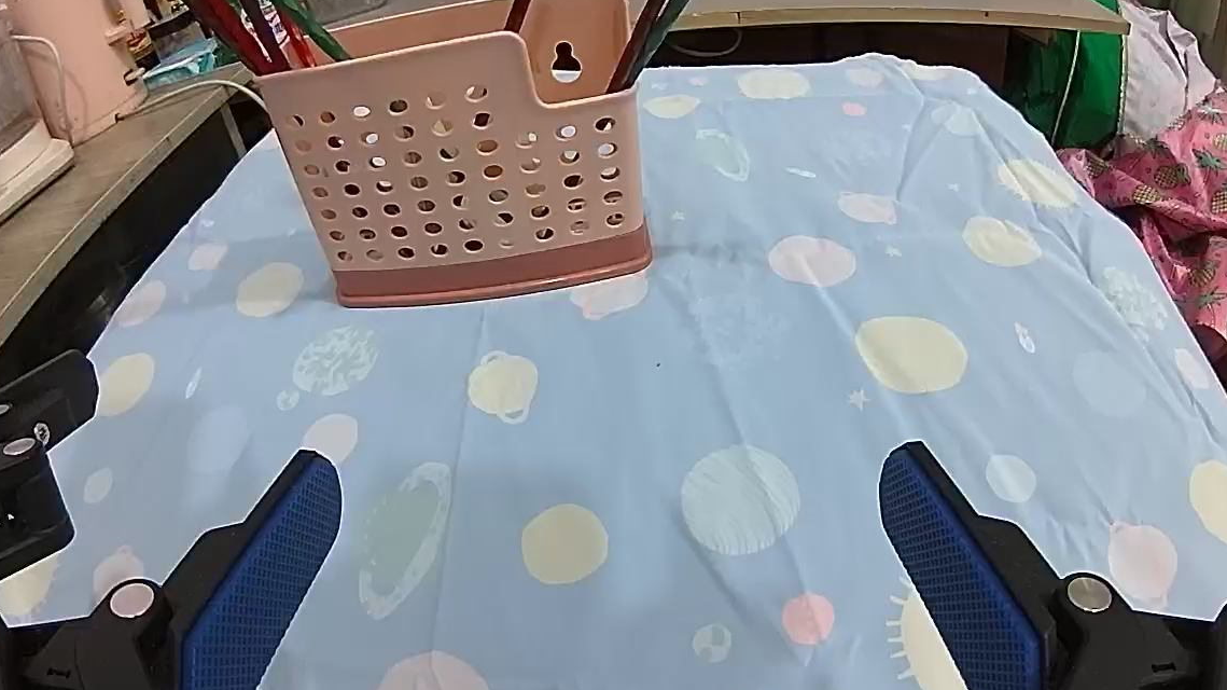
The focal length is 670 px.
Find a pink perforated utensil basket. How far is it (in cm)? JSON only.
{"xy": [461, 161], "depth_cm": 31.2}
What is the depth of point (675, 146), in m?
0.468
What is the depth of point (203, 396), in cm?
31.9
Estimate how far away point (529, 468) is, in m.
0.270
